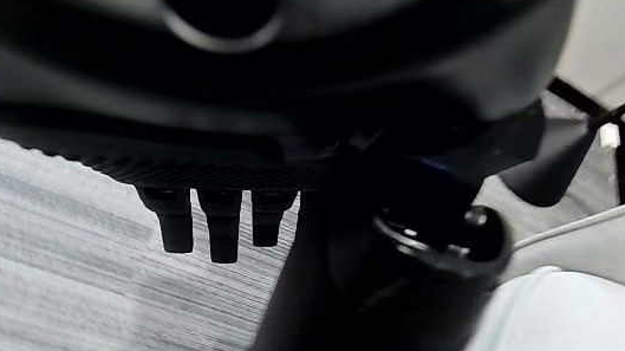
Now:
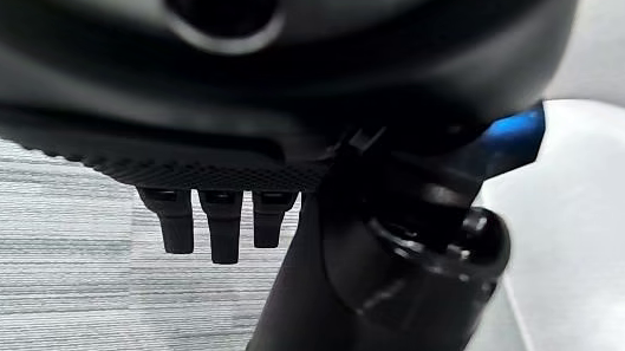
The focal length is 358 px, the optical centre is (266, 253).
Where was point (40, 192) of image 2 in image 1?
hidden
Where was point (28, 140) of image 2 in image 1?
on the gripper
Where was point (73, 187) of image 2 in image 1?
hidden
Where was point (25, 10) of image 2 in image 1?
on the gripper
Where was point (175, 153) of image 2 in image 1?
on the gripper
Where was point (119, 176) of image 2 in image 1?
on the gripper
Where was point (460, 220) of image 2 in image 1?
on the gripper
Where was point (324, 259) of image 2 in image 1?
on the gripper
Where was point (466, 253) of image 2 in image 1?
on the gripper
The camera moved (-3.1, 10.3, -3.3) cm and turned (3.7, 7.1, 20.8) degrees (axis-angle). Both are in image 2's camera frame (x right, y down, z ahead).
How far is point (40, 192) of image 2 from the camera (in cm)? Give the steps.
Same point in image 1: hidden, so can't triangulate
Estimated depth ≈ 60.4 cm
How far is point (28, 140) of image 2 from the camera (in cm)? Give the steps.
Same point in image 1: it moves with the camera, so can't triangulate
Estimated depth ≈ 6.2 cm
